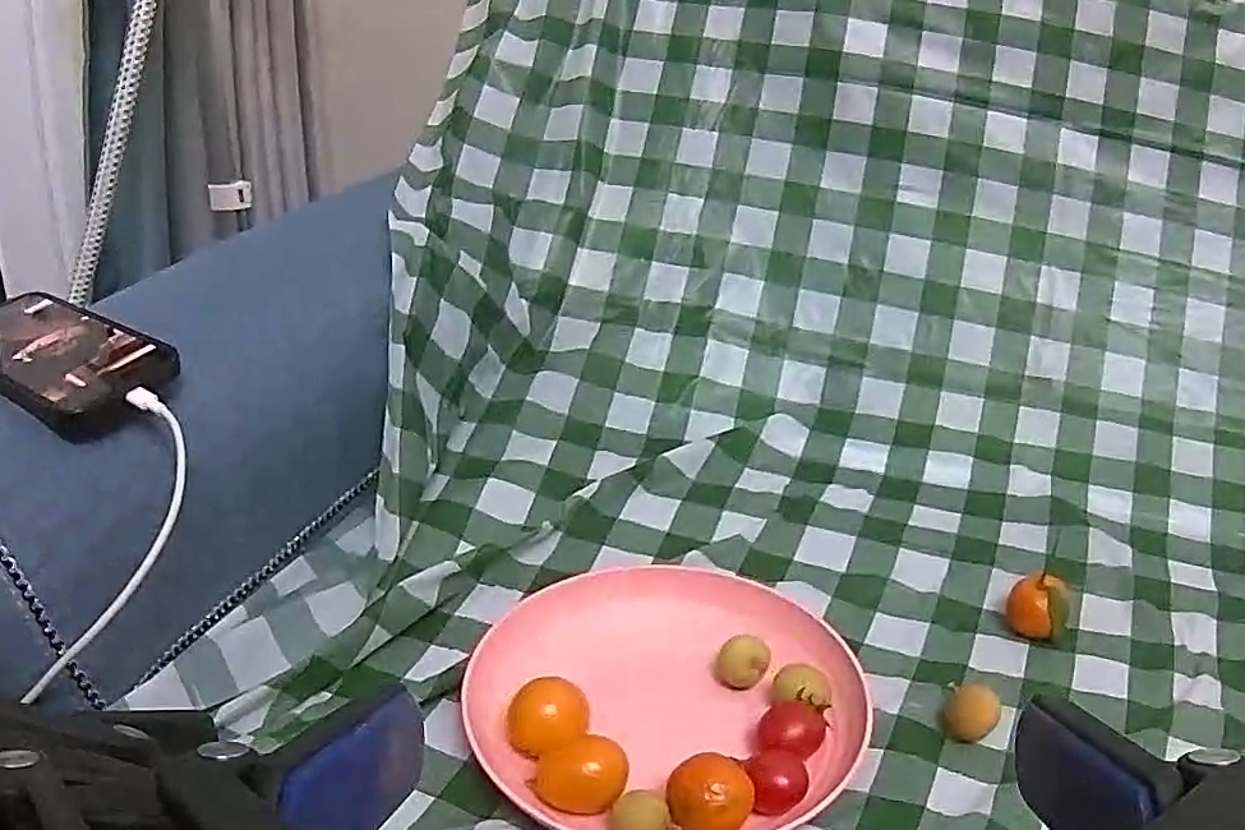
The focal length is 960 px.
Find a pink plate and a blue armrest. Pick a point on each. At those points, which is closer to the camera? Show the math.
Pink plate: at (630, 640), depth ≈ 50.2 cm
Blue armrest: at (91, 488), depth ≈ 36.7 cm
Compare the depths: 36.7 < 50.2
Closer: blue armrest
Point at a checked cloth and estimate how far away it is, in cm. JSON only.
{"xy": [1114, 256], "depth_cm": 69.2}
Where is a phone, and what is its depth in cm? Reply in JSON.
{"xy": [59, 367], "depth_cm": 38.9}
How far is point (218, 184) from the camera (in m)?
0.881
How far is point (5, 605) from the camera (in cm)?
31.5
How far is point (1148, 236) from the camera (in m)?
0.686
